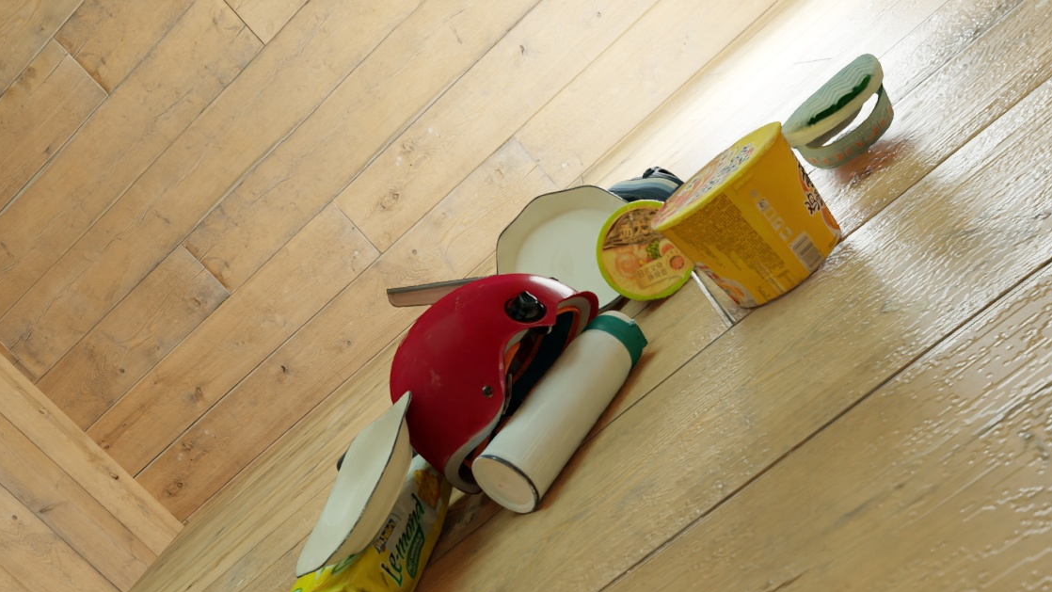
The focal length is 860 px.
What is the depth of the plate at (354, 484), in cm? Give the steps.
Endpoints: (407, 391), (323, 567)
True size ≈ 17.7 cm
Size in the image = sqrt((407 - 323)^2 + (567 - 391)^2) = 195 px
Depth = focal length * true size / size in the image = 860 * 17.7 / 195 = 78.1 cm
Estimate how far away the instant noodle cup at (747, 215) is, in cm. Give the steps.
Endpoints: (652, 227), (781, 127)
True size ≈ 14.1 cm
Size in the image = sqrt((781 - 652)^2 + (227 - 127)^2) = 163 px
Depth = focal length * true size / size in the image = 860 * 14.1 / 163 = 74.4 cm
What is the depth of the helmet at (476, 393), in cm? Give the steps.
Endpoints: (555, 279), (431, 466)
True size ≈ 22.6 cm
Size in the image = sqrt((555 - 431)^2 + (466 - 279)^2) = 224 px
Depth = focal length * true size / size in the image = 860 * 22.6 / 224 = 86.8 cm
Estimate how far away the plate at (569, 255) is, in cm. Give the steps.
Endpoints: (496, 273), (627, 202)
True size ≈ 19.7 cm
Size in the image = sqrt((627 - 496)^2 + (273 - 202)^2) = 149 px
Depth = focal length * true size / size in the image = 860 * 19.7 / 149 = 113.7 cm
